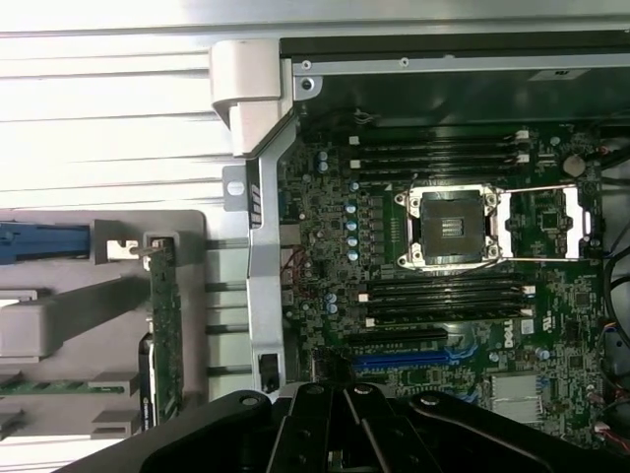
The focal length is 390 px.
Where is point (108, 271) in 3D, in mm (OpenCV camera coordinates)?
(-189, 28, 354)

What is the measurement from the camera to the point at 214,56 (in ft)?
0.64

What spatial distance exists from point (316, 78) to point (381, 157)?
6.17 inches

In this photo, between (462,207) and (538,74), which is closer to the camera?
(538,74)

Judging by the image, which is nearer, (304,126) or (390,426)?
(390,426)

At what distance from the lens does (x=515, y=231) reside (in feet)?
1.15

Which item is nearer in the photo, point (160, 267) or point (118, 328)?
point (160, 267)

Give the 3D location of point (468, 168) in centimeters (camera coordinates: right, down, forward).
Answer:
(13.8, -6.5, 34.6)

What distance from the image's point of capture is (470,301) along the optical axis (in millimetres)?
350

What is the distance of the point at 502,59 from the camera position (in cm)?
19.7

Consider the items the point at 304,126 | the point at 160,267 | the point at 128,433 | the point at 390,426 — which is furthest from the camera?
the point at 128,433

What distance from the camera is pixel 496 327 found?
0.35 metres

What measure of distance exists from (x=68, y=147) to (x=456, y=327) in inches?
15.52

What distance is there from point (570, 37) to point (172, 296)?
12.34 inches

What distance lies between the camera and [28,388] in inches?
13.25

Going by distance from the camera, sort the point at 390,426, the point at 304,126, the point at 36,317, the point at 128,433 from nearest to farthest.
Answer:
the point at 390,426, the point at 36,317, the point at 304,126, the point at 128,433

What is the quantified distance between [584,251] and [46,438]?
53.3 centimetres

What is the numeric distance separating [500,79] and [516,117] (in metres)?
0.13

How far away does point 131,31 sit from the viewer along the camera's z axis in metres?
0.35

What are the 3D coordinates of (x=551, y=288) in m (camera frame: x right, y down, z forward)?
(0.219, 0.044, 0.355)

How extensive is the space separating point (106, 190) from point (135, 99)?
3.49 inches

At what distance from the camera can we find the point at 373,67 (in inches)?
7.62

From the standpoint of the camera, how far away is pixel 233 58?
0.19m
